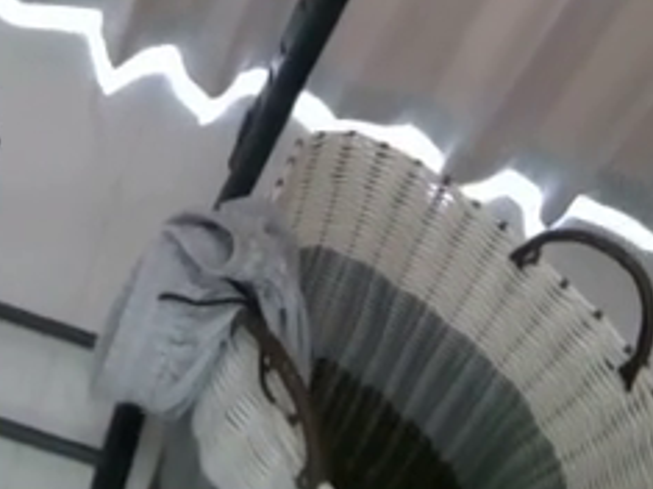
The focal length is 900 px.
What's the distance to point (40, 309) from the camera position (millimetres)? approximately 1120 millimetres
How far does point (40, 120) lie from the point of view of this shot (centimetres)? approximately 128.9 centimetres
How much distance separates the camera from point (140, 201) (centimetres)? approximately 127.5 centimetres
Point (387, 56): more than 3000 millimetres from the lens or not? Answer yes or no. no
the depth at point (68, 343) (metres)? approximately 1.099 metres
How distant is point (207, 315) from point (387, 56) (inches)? approximately 34.0 inches
